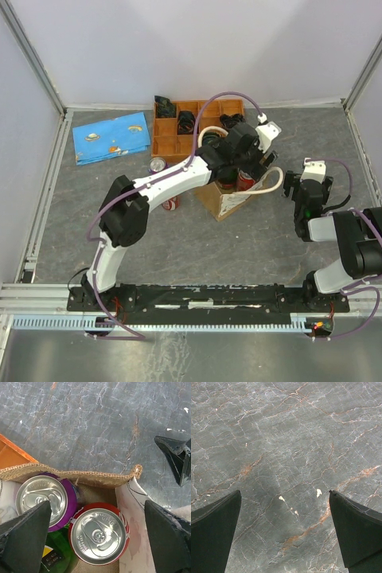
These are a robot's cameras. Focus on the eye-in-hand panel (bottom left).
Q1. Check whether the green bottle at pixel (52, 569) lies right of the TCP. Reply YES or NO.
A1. NO

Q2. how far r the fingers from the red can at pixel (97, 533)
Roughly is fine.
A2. The gap is 4 cm.

